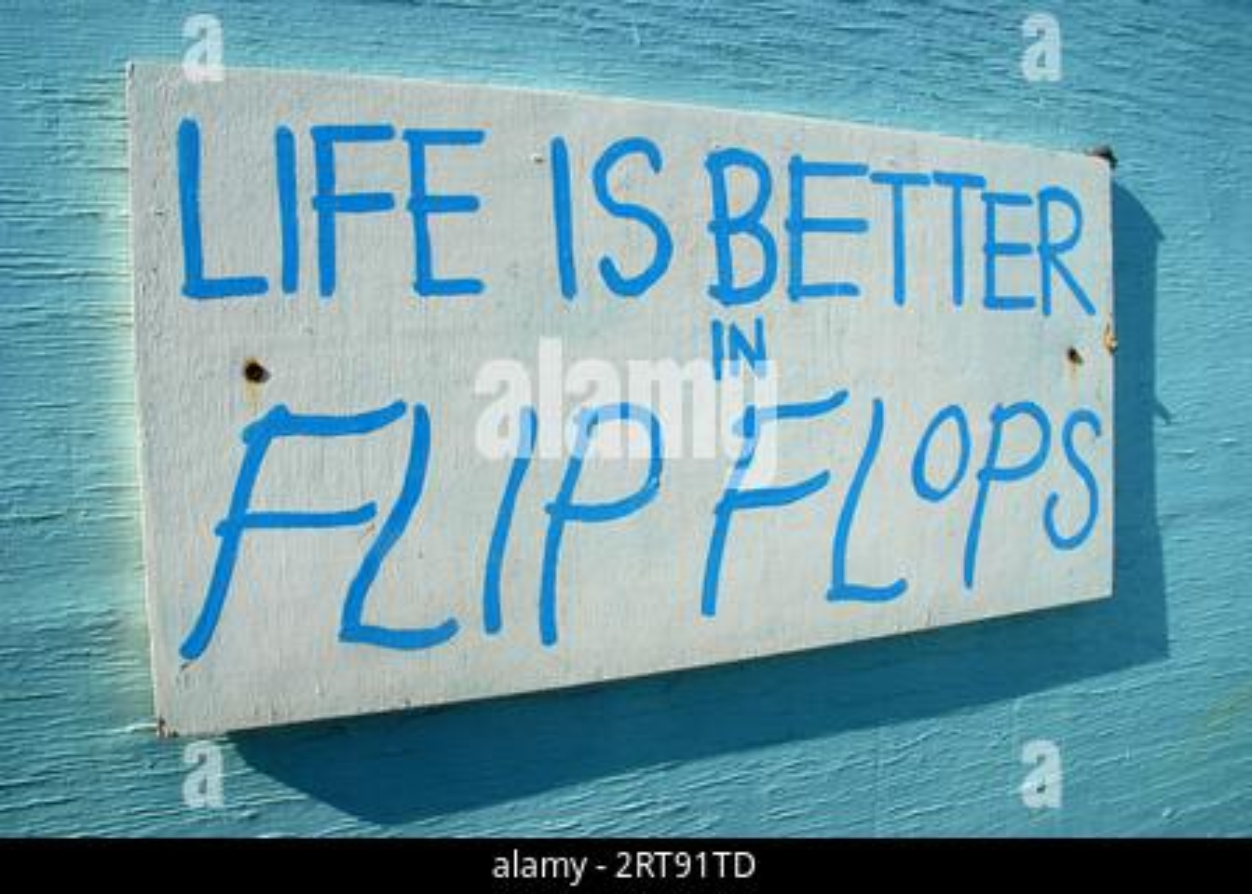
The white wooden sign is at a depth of 90.8 centimetres.
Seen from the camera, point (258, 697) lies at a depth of 84.7 centimetres.
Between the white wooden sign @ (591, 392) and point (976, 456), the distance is 25.2 centimetres.
